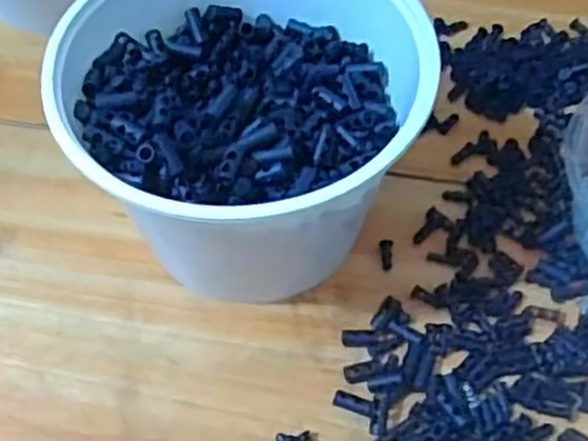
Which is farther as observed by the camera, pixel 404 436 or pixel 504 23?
pixel 504 23

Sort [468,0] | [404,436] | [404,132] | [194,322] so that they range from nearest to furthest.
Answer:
[404,132]
[404,436]
[194,322]
[468,0]

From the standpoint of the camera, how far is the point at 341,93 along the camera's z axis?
36.4cm

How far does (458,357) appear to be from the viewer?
1.213 ft

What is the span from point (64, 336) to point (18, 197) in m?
0.10

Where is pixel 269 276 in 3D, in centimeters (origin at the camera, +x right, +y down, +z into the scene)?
(-1.2, 2.8, 37.6)

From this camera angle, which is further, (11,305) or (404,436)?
(11,305)

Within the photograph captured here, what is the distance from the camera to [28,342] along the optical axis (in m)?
0.38

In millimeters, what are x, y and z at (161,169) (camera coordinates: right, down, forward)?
(-57, -21, 321)

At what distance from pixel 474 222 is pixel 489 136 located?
6.3 centimetres

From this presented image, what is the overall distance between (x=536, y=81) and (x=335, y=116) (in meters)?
0.17

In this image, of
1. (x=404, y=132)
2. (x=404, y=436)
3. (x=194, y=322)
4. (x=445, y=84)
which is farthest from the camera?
(x=445, y=84)

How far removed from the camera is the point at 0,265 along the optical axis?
407mm

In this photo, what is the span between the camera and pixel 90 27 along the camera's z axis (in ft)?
1.16

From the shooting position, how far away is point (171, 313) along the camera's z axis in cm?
38.9

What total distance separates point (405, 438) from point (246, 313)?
0.10m

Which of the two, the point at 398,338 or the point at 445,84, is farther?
the point at 445,84

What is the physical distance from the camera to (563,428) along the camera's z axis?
0.35m

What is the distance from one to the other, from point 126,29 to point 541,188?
23.6 cm

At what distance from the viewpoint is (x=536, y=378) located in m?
0.36

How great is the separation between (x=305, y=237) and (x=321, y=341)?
60 mm

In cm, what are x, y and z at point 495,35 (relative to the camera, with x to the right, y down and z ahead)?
(12.8, -11.8, 50.0)

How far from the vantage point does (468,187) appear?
430mm
